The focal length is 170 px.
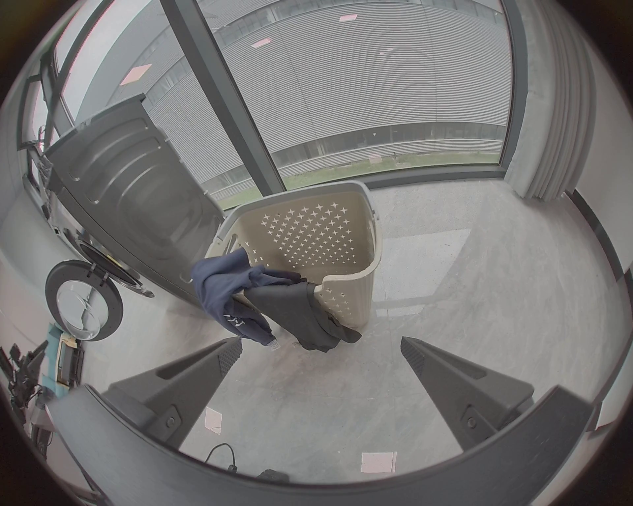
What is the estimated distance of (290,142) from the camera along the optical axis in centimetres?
79.4

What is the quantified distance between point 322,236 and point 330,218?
0.076m

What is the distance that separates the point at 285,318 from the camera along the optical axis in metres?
0.324

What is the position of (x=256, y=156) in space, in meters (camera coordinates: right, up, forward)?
(-0.289, 0.457, 0.729)

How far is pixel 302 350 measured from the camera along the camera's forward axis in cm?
50.4

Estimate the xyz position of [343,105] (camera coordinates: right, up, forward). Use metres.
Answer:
(0.123, 0.682, 0.636)

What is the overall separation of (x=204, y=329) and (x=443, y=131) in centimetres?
153.6

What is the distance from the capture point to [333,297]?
287 millimetres

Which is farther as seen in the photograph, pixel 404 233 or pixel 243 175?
pixel 243 175

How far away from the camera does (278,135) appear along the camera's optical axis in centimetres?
76.1

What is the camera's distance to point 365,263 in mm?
575

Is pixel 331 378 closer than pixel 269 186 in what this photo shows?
Yes

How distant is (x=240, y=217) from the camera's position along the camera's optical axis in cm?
45.9

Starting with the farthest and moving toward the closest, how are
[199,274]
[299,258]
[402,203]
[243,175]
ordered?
[243,175], [402,203], [299,258], [199,274]

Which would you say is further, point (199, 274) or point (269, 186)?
point (269, 186)

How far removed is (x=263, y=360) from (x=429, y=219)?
2.841 ft

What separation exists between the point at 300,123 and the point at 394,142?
19.42 inches

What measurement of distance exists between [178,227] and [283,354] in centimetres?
54.1

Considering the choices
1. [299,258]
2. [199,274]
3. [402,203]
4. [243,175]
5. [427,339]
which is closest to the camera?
[199,274]

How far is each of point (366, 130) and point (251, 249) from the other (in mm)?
781

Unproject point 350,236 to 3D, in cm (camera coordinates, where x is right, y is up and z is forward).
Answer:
(9.9, 4.7, 49.8)

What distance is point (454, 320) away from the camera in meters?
0.415

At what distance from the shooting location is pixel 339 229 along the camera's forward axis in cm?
48.3
